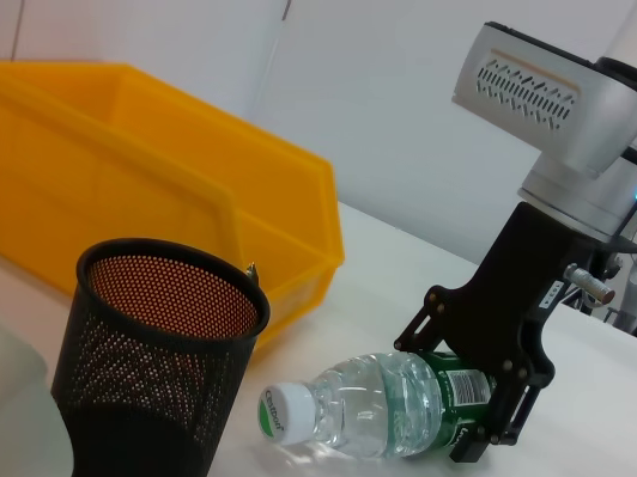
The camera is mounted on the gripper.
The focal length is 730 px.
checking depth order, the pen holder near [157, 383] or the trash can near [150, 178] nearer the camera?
pen holder
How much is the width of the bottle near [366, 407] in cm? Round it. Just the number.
6
